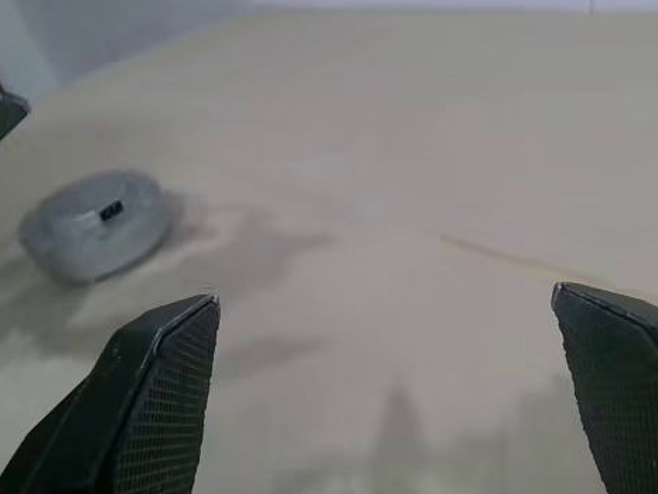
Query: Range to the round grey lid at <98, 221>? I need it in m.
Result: 0.340
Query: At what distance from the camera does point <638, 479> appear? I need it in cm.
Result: 7.4
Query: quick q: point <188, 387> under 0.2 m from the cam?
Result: yes
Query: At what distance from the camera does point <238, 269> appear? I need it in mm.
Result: 312
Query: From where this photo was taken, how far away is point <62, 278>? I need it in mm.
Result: 336
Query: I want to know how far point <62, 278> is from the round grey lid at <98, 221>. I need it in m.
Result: 0.040
